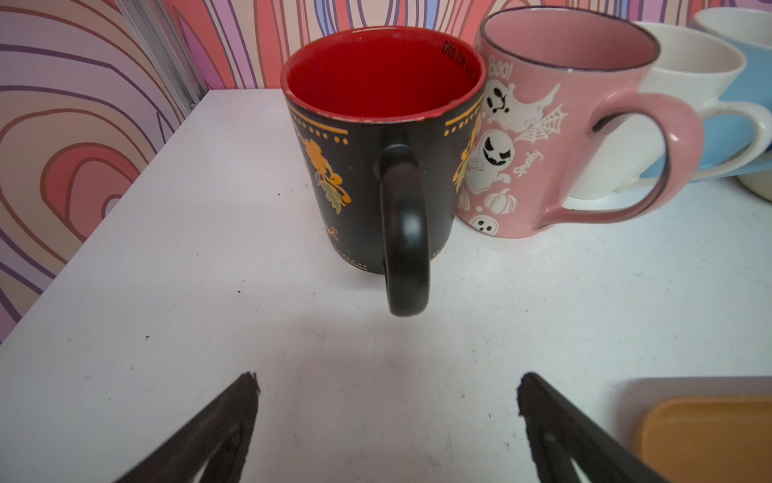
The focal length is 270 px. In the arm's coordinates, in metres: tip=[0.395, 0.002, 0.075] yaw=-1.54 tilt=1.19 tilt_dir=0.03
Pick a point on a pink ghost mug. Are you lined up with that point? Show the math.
Pink ghost mug: pixel (543, 146)
Where the gripper would land if lowered straight down: (387, 423)
Offset right in the image: about 0.083 m
Offset up in the image: about 0.103 m
Image right, in the arm's axes = (cos(yaw), sin(yaw)) = (cos(-1.54), sin(-1.54)) = (0.031, -1.000)
Image up, in the arm's axes = (-sin(yaw), cos(yaw)) = (1.000, 0.031)
Move = offset right * image right + offset up * image up = 0.083 * (0.031, -1.000) + 0.103 * (1.000, 0.031) = (0.106, -0.080) m
Target = tip + move = (0.395, 0.002) + (0.106, -0.080) = (0.501, -0.078) m
Length of the move = sqrt(0.106^2 + (-0.080)^2) = 0.133 m
Lined up (within 0.02 m)? 0.133 >= 0.02, so no
